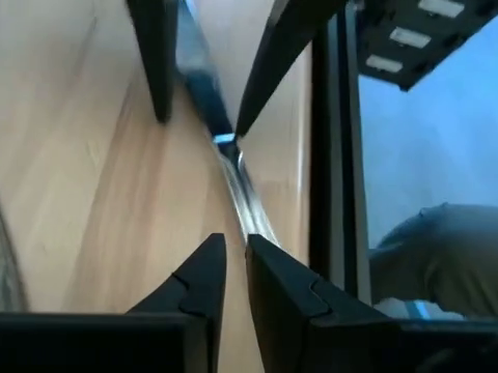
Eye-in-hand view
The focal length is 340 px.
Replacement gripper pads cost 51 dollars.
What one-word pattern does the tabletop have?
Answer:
woodgrain
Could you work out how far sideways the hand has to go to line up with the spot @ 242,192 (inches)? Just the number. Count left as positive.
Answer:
-0.3
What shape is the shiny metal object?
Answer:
long and thin
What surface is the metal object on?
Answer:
It is on a light wooden tabletop.
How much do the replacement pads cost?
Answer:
The replacement pads cost 51 dollars.
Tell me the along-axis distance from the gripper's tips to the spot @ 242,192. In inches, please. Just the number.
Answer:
1.9
